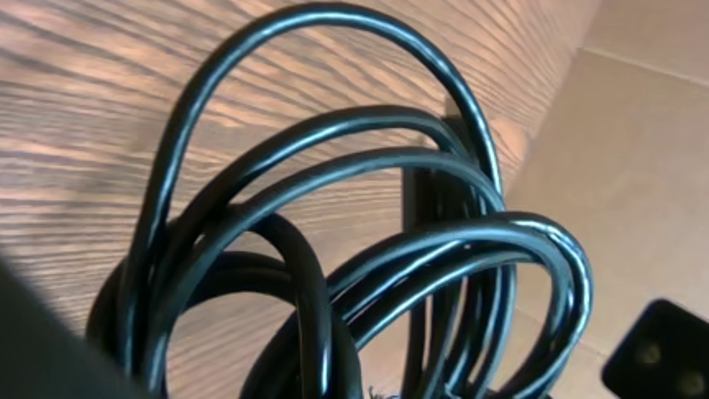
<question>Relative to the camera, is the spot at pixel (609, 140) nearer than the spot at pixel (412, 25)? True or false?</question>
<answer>False</answer>
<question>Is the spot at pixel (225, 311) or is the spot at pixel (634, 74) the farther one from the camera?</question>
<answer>The spot at pixel (634, 74)</answer>
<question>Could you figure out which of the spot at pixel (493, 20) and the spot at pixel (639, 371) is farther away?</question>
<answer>The spot at pixel (493, 20)</answer>
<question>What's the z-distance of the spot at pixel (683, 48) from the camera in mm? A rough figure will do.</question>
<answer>718 mm</answer>
